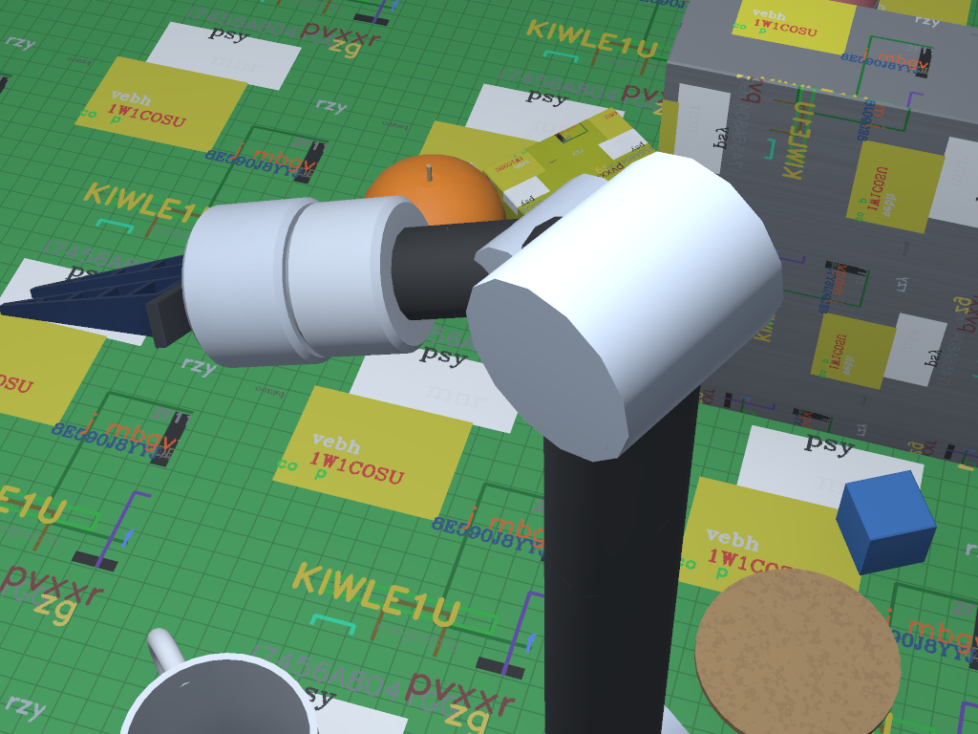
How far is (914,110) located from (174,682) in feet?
1.246

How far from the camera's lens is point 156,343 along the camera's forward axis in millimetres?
720

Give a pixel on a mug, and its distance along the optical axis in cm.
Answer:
(218, 696), 72.0 cm

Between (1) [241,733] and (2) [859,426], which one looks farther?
(2) [859,426]

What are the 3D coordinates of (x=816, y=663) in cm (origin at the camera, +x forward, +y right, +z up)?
(77.7, 15.0, -13.6)

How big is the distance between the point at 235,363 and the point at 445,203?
16.7cm

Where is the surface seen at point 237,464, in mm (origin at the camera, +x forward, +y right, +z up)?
(853, -126, -49)

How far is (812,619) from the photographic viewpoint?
2.594ft

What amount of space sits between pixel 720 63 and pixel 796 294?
13.5cm

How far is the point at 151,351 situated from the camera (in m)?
0.898

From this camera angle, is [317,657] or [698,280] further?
[317,657]

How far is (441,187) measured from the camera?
0.869 metres

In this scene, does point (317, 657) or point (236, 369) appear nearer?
point (317, 657)

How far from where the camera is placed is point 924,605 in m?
0.799

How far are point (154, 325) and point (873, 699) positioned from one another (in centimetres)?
35.9

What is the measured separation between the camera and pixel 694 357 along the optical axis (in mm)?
394

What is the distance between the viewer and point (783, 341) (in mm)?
816

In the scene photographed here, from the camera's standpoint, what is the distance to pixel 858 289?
0.772 metres
